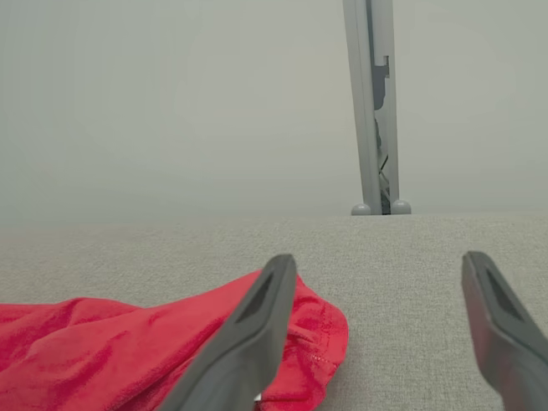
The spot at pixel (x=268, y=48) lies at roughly 71.2 centimeters from the camera.
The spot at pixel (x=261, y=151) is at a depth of 79.6 centimeters.
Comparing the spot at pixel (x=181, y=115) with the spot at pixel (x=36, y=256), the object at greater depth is the spot at pixel (x=181, y=115).
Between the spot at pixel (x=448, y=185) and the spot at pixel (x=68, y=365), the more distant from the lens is the spot at pixel (x=448, y=185).
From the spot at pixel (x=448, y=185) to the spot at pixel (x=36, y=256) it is 62.7 centimeters.
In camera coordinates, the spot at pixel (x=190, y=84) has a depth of 77.3 centimeters.
